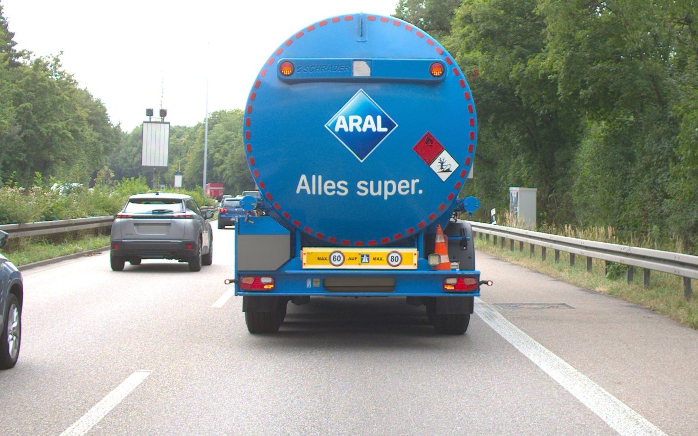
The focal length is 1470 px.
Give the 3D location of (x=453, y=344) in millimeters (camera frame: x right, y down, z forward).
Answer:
(1115, 1338, 15703)

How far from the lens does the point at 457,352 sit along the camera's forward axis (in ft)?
48.1

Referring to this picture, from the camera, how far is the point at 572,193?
52822 mm

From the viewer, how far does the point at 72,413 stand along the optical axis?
411 inches

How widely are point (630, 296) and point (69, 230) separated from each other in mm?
17777

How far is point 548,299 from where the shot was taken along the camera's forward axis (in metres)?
22.3

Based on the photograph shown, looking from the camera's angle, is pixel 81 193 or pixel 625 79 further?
pixel 81 193

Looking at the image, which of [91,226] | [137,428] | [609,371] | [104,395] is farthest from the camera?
[91,226]

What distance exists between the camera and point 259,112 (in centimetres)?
1657

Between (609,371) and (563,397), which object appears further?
(609,371)

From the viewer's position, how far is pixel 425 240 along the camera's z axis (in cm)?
1422

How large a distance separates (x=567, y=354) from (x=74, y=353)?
15.9ft

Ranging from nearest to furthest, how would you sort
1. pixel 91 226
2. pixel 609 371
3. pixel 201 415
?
pixel 201 415
pixel 609 371
pixel 91 226

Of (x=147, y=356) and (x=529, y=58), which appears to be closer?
(x=147, y=356)

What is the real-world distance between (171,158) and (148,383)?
5847cm

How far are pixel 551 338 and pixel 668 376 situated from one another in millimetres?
3457

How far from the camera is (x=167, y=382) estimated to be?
1218cm

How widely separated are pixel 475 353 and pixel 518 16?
28306 mm

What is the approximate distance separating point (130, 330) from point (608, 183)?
103ft

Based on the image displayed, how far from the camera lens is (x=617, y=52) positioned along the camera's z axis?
36.5 meters

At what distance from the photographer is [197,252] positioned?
91.3ft

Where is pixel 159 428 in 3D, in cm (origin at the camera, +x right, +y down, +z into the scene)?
(-126, 139, 981)

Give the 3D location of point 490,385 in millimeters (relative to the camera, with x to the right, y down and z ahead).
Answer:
(1158, 1363, 12060)
